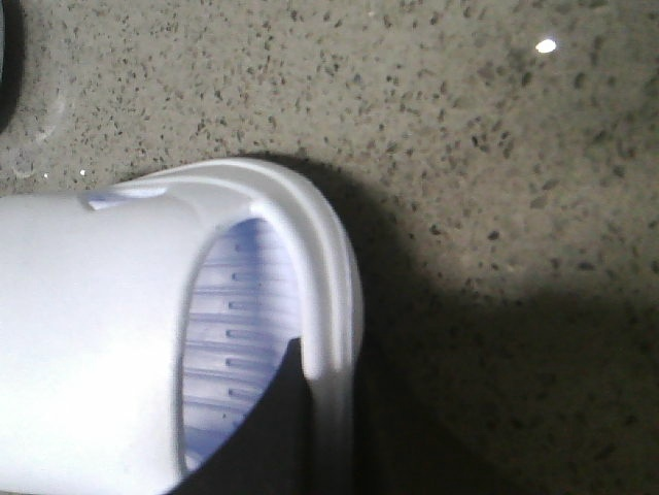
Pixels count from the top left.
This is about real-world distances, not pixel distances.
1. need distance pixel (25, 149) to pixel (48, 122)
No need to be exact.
3 centimetres
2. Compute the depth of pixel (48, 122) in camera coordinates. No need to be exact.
24 centimetres
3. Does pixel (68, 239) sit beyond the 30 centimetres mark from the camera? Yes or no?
no
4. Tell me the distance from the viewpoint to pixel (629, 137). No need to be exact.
10 centimetres
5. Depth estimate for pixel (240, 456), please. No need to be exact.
7 centimetres
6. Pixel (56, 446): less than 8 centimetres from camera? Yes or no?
no
